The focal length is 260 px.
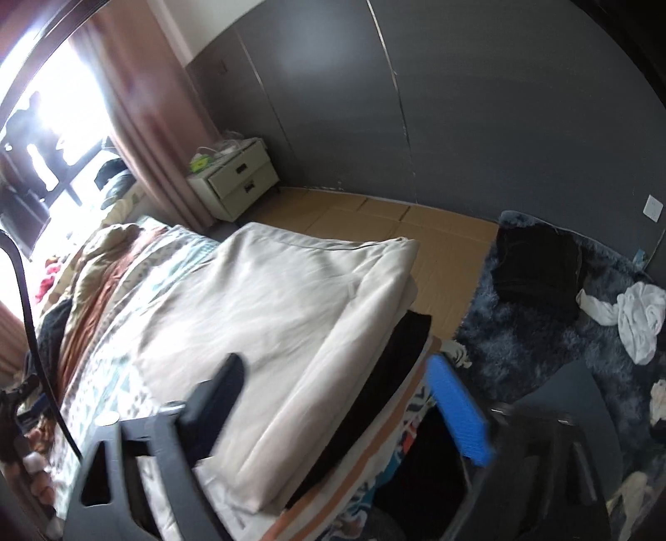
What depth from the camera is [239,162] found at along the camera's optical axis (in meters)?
1.257

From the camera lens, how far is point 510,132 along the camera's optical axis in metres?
0.611

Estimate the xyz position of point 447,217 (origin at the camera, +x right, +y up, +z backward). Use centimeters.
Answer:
(47.6, 29.5, -100.2)

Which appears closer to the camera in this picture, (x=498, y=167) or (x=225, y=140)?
(x=498, y=167)

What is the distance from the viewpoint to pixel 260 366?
235mm

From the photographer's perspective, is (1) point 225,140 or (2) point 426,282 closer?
(2) point 426,282

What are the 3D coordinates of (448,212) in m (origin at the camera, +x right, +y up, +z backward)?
(0.491, 0.329, -1.025)

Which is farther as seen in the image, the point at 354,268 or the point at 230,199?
the point at 230,199

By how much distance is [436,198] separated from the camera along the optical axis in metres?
1.031

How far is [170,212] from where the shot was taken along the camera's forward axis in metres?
1.300

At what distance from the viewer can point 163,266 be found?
2.243 ft

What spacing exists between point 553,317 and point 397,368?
0.705 meters

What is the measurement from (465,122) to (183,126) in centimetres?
155.6

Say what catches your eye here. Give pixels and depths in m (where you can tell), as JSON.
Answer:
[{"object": "shaggy blue-grey rug", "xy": [541, 354], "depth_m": 0.557}, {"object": "white crumpled cloth", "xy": [629, 316]}, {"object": "cream two-drawer bedside cabinet", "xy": [237, 183], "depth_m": 1.305}]

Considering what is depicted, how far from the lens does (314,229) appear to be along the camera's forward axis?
121.9 centimetres

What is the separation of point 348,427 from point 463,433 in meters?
0.183

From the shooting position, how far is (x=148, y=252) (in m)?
0.738

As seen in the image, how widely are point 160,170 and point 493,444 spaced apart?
1.717 meters
